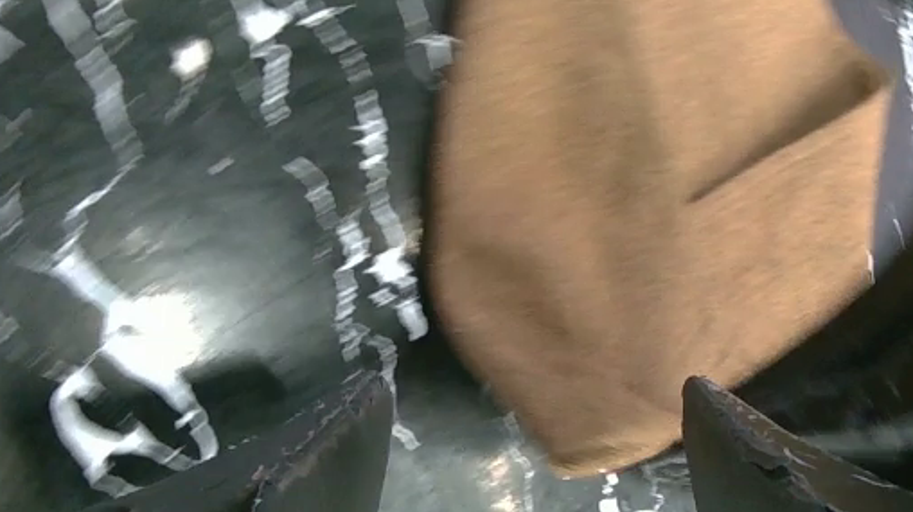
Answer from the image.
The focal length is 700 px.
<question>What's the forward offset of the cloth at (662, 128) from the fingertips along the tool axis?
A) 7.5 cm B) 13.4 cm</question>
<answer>B</answer>
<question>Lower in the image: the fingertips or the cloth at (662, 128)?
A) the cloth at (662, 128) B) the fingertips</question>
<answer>B</answer>
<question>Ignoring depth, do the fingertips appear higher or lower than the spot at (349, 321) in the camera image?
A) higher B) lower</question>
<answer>B</answer>
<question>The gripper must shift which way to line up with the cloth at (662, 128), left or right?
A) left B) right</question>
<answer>B</answer>
